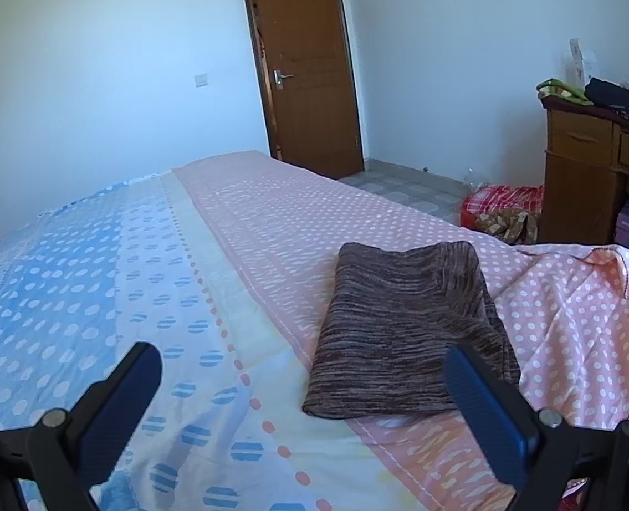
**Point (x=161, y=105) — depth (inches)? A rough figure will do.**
about 81 in

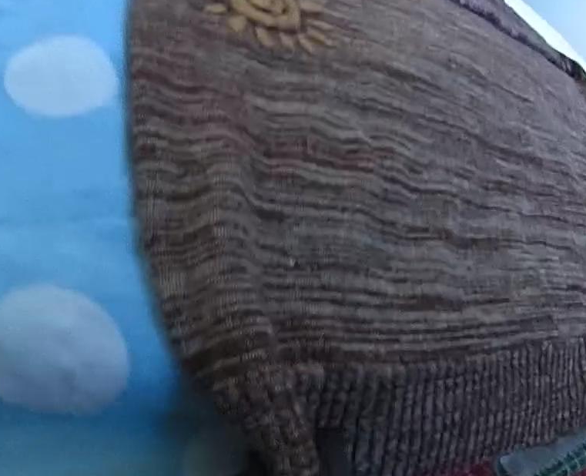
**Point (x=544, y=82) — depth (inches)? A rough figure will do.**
about 12 in

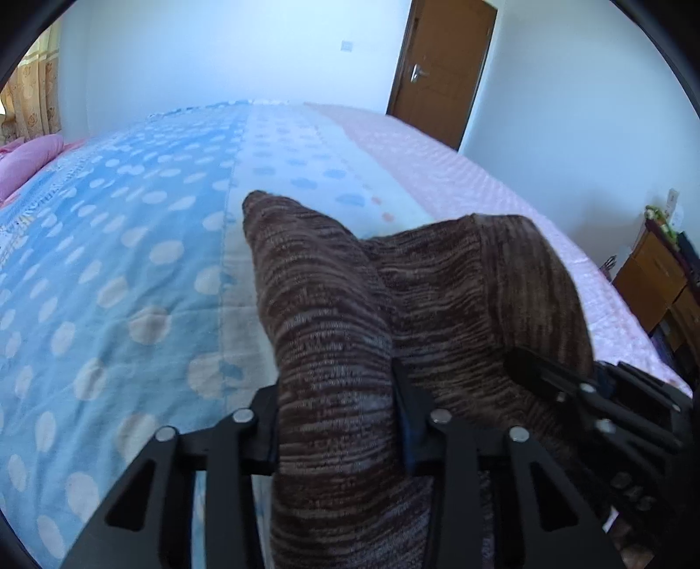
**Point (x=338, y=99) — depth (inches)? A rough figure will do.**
about 65 in

